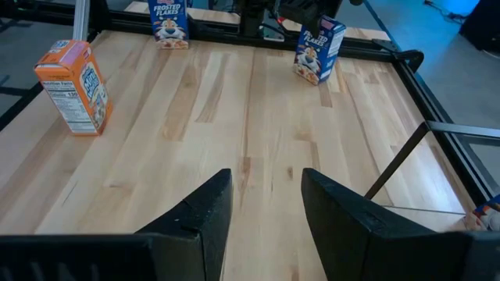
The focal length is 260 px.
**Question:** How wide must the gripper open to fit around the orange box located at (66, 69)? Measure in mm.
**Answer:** ~78 millimeters.

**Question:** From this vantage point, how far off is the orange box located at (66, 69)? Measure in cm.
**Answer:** ~31.1 centimeters.

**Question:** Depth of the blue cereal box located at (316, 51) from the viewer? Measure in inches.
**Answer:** ~19.8 inches.

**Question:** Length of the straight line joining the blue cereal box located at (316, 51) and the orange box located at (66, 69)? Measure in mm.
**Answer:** ~417 millimeters.

